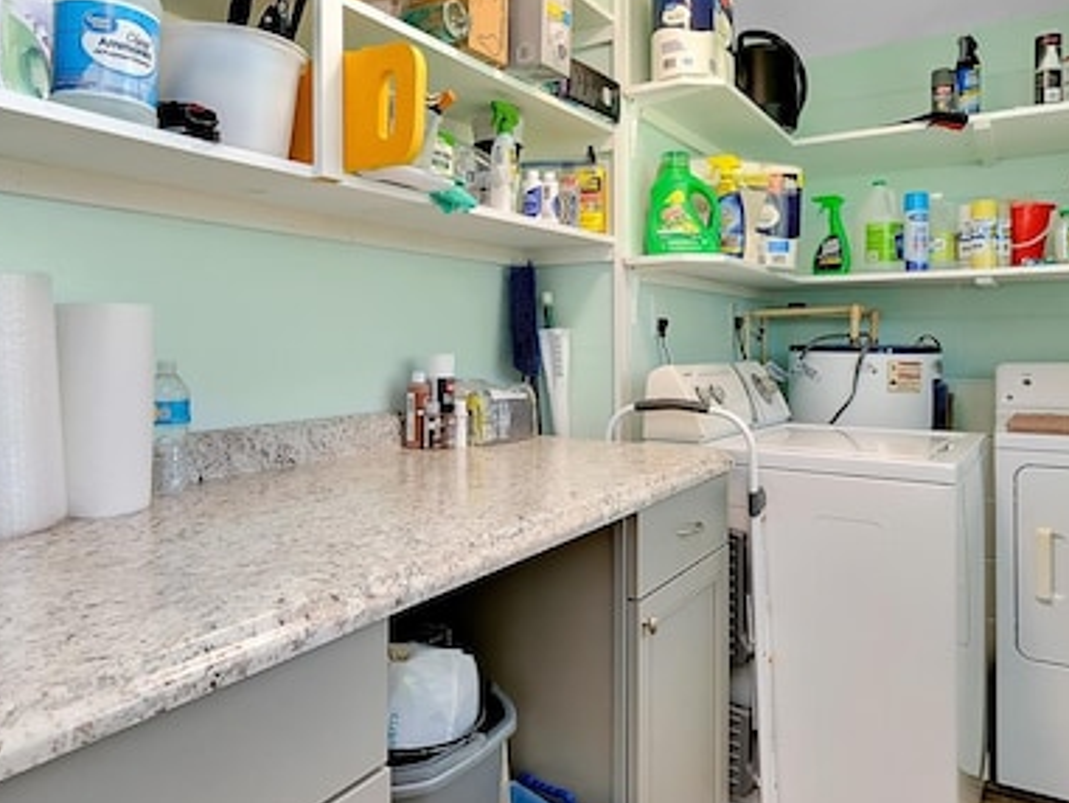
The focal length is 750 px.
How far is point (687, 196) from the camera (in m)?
2.070
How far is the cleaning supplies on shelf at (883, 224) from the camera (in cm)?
260.7
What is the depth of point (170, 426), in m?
1.199
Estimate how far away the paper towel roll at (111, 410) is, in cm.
102.2
